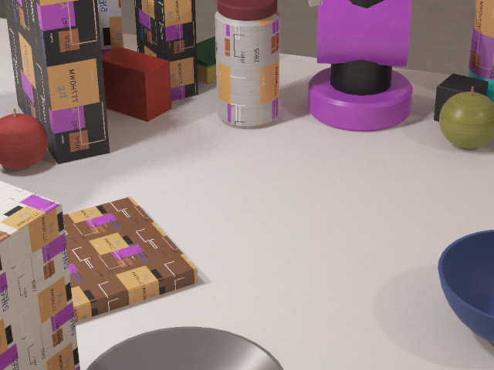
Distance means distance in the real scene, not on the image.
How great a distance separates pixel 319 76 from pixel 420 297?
0.401m

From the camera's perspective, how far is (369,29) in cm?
110.4

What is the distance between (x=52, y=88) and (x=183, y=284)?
28.3cm

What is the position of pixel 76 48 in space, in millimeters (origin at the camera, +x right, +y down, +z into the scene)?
(-174, -140, 1037)

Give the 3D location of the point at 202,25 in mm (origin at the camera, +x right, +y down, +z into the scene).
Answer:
(-170, -611, 3885)

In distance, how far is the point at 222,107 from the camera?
1157 millimetres

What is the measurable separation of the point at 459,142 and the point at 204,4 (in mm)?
3105

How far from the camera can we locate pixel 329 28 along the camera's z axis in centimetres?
110.9

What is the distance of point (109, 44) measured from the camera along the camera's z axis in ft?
4.151

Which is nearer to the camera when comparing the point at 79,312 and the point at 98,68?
the point at 79,312

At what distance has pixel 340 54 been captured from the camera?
44.30 inches

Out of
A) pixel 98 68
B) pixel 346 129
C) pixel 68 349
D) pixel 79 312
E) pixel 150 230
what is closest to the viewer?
pixel 68 349

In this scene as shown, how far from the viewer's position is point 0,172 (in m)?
1.074

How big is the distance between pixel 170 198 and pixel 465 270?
31.5cm

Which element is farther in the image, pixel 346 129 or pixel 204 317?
pixel 346 129

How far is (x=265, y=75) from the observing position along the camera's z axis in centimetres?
112.9

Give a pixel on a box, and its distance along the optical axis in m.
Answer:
[137, 83], 1.160 m

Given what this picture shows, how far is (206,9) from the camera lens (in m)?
4.041
